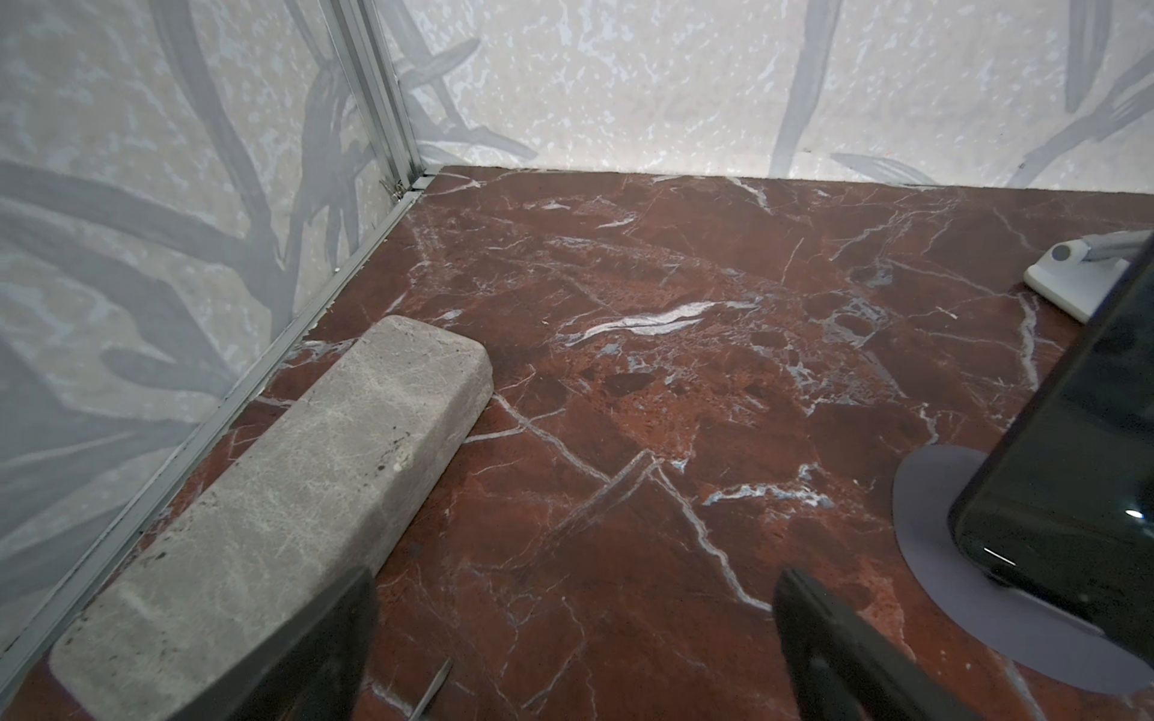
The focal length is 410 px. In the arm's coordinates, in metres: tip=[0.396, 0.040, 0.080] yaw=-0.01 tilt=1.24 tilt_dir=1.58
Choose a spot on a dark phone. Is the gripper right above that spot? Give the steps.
Dark phone: at (1052, 514)
Spot straight below the gripper: (582, 659)
Offset right in the picture ≈ 0.131 m
Offset up in the picture ≈ 0.017 m
Picture right, in the arm's axes = (cos(yaw), sin(yaw)) = (cos(-0.01), sin(-0.01)) = (1.000, -0.010)
Picture up, in the arm's axes = (-sin(yaw), cos(yaw)) = (0.010, 1.000)
Move = offset right × picture right + offset up × picture up = 0.131 × (1.000, -0.010) + 0.017 × (0.010, 1.000) = (0.131, 0.016) m
Target = tip + move = (0.396, 0.040) + (0.131, 0.016) = (0.527, 0.056) m
Distance to move = √(0.131² + 0.016²) = 0.132 m
Lined up (within 0.02 m)? 0.132 ≥ 0.02, so no
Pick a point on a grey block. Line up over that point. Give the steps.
Grey block: at (310, 509)
Spot straight below the gripper: (582, 659)
Offset right in the picture ≈ -0.098 m
Offset up in the picture ≈ 0.039 m
Picture right, in the arm's axes = (cos(yaw), sin(yaw)) = (cos(-0.01), sin(-0.01)) = (1.000, -0.010)
Picture up, in the arm's axes = (-sin(yaw), cos(yaw)) = (0.010, 1.000)
Move = offset right × picture right + offset up × picture up = -0.098 × (1.000, -0.010) + 0.039 × (0.010, 1.000) = (-0.098, 0.040) m
Target = tip + move = (0.396, 0.040) + (-0.098, 0.040) = (0.298, 0.080) m
Distance to move = √((-0.098)² + 0.040²) = 0.106 m
Already lined up (within 0.02 m)? 0.106 ≥ 0.02, so no
